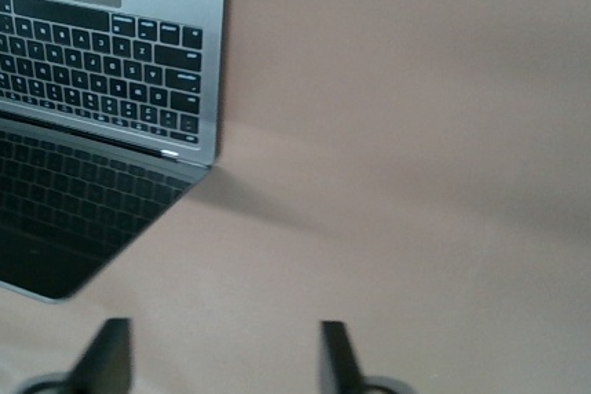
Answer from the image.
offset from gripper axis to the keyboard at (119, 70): left: 0.106 m; up: 0.094 m
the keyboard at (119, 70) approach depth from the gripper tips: 0.295 m
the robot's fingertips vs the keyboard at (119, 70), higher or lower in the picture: lower
